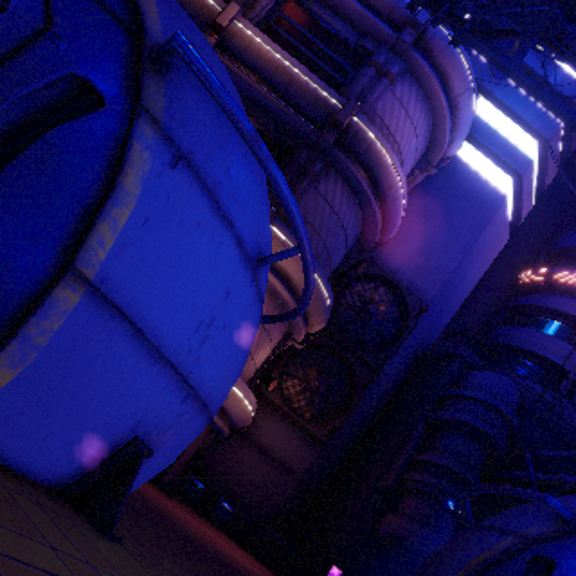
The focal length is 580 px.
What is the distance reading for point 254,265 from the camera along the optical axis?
6.56 meters

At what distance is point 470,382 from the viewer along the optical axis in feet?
87.9

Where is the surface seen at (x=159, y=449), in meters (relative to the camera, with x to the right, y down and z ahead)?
(-1.43, 1.80, 6.09)

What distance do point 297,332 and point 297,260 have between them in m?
3.41

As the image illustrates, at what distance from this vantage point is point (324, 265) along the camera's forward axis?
22033 millimetres

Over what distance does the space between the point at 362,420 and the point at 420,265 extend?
816 centimetres

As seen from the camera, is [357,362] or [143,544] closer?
[143,544]

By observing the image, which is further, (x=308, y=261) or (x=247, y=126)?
(x=308, y=261)

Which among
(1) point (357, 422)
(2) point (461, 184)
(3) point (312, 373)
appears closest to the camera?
(3) point (312, 373)

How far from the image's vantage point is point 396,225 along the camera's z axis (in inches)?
934

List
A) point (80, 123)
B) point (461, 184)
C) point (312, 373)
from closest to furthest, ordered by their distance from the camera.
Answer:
point (80, 123), point (312, 373), point (461, 184)

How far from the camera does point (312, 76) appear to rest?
20949mm

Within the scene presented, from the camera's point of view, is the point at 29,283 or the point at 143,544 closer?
the point at 29,283

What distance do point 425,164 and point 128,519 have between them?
21.9 m

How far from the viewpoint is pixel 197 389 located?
600cm

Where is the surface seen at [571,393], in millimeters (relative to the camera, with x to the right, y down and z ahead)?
(15348, 6238, 34948)

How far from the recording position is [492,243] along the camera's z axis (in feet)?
111

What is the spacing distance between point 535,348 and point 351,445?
12.8 metres

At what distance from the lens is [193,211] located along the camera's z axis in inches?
215

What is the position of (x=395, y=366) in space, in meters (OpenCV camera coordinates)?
(5.14, 4.15, 30.09)

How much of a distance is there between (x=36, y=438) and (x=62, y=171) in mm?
2317

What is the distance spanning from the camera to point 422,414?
26781 millimetres

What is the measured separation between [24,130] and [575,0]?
10.6m
